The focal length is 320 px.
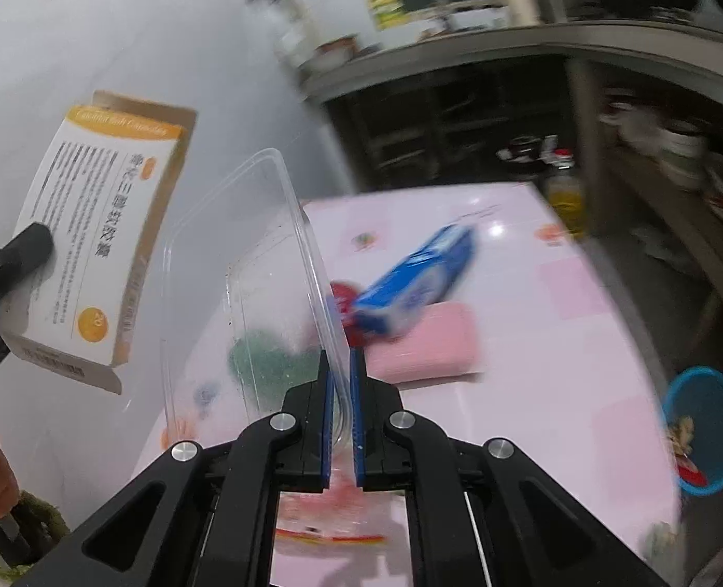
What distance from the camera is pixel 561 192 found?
939mm

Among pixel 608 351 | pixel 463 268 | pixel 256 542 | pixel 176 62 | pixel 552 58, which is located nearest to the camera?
pixel 256 542

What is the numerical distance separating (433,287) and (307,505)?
25.4cm

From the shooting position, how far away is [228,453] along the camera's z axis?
0.070 m

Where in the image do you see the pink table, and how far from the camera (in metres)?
(576, 354), 0.253 metres

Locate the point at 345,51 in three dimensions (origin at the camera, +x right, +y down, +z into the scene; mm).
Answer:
(-46, -941, 979)

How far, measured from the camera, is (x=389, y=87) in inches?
43.29

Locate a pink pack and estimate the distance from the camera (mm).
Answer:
[426, 349], 292 mm

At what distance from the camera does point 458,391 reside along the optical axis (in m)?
0.278

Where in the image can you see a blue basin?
(706, 427)

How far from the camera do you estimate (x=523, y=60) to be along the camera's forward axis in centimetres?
94.3

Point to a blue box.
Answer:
(420, 277)

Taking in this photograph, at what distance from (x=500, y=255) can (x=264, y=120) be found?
76.3cm

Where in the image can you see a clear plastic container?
[260, 261]

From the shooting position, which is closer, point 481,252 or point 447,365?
point 447,365

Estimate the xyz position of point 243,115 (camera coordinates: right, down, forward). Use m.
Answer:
(-0.305, -0.470, 0.704)

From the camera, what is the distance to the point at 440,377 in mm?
296

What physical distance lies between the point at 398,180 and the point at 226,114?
3.943 feet

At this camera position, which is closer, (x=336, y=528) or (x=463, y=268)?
(x=336, y=528)

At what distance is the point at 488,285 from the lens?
0.365m

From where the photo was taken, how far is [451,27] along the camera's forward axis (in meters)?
1.092

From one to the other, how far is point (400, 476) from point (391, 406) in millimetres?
24
